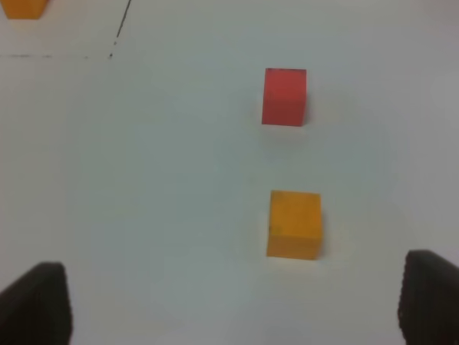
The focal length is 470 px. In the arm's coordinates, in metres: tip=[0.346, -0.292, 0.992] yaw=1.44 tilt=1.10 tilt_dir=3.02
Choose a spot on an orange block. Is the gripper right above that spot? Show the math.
Orange block: at (295, 220)
Going straight down, the gripper lands: below the picture
Offset right in the picture: about 0.065 m
Offset up in the picture: about 0.141 m
Picture right, in the arm's axes = (cos(yaw), sin(yaw)) = (cos(1.44), sin(1.44)) = (0.130, 0.991)
Picture up, in the arm's axes = (-sin(yaw), cos(yaw)) = (-0.991, 0.130)
Move = offset right * picture right + offset up * picture up = 0.065 * (0.130, 0.991) + 0.141 * (-0.991, 0.130) = (-0.131, 0.083) m
Target = tip + move = (0.346, -0.292) + (-0.131, 0.083) = (0.215, -0.209) m
Distance to move = sqrt((-0.131)^2 + 0.083^2) = 0.155 m
Lined up (within 0.02 m)? 0.155 >= 0.02, so no
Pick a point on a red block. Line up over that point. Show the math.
Red block: at (285, 85)
Going straight down, the gripper lands: below the picture
Offset right in the picture: about 0.073 m
Offset up in the picture: about 0.286 m
Picture right, in the arm's axes = (cos(yaw), sin(yaw)) = (cos(1.44), sin(1.44)) = (0.130, 0.991)
Picture up, in the arm's axes = (-sin(yaw), cos(yaw)) = (-0.991, 0.130)
Move = offset right * picture right + offset up * picture up = 0.073 * (0.130, 0.991) + 0.286 * (-0.991, 0.130) = (-0.274, 0.110) m
Target = tip + move = (0.346, -0.292) + (-0.274, 0.110) = (0.072, -0.182) m
Distance to move = sqrt((-0.274)^2 + 0.110^2) = 0.295 m
Lined up already (within 0.02 m)? 0.295 >= 0.02, so no
